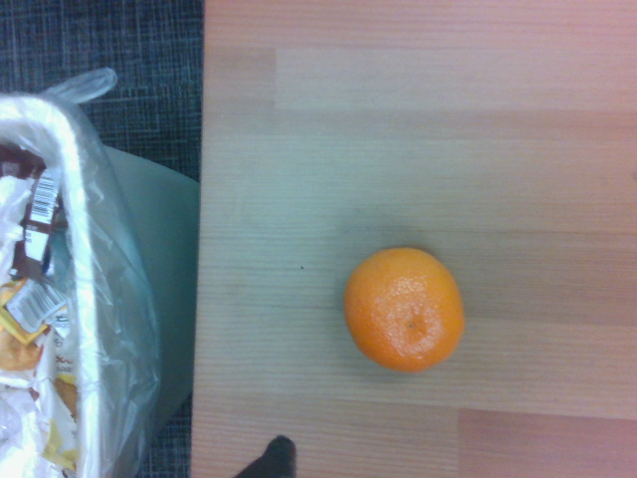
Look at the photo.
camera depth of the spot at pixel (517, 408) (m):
0.284
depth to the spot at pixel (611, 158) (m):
0.282
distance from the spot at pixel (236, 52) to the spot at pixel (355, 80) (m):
0.061
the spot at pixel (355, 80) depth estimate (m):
0.295
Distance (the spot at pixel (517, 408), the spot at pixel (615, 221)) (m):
0.098
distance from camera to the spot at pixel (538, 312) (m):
0.283
